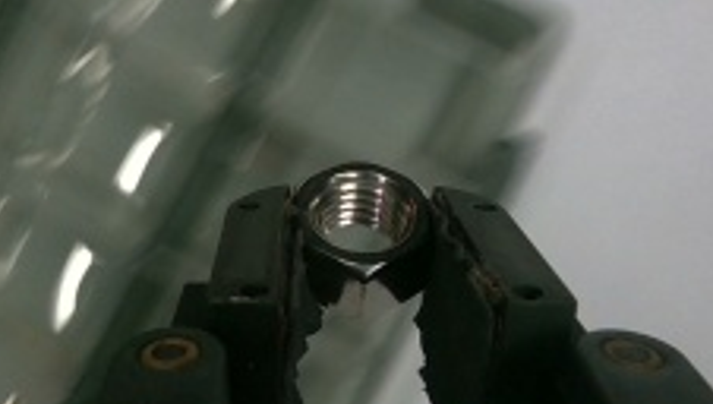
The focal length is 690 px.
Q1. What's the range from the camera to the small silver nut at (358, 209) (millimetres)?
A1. 119 mm

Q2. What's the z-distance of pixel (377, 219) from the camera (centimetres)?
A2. 12 cm

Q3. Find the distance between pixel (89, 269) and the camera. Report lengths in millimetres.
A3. 199 mm

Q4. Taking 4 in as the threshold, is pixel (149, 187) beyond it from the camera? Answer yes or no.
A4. Yes

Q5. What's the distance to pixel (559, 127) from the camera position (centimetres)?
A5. 21 cm

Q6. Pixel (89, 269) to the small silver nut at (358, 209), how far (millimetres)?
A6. 115 mm

